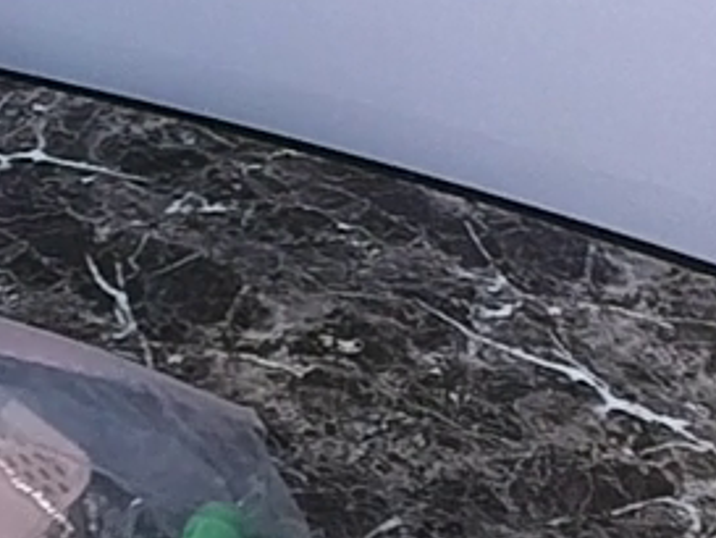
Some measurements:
1. How far is the spot at column 628, row 234 from where the picture was taken? Give it in inches. Answer in a sentence.
From where the picture was taken, the spot at column 628, row 234 is about 26.4 in away.
2. Which is closest to the camera between the spot at column 95, row 43 and the spot at column 436, row 431? Answer in a sentence.
The spot at column 95, row 43 and the spot at column 436, row 431 differ in depth, and the closer of them is the spot at column 436, row 431.
3. What's the camera's distance to the spot at column 567, row 3? Give it in inches. Answer in a sentence.
The spot at column 567, row 3 lies at roughly 22.7 in from the camera.
4. checking depth order, the spot at column 667, row 486 or the spot at column 124, row 24 nearer the camera? Answer in a sentence.
Of the spot at column 667, row 486 and the spot at column 124, row 24, the shallower in depth is the spot at column 667, row 486.
5. depth of the spot at column 121, row 324
Give it in inches. Answer in a sentence.
The range from the camera to the spot at column 121, row 324 is 22.2 in.
6. What's the 3D distance the spot at column 124, row 24 to the spot at column 95, row 43? Give it in inches. Answer in a sentence.
The actual distance between the spot at column 124, row 24 and the spot at column 95, row 43 is close to 1.6 in.
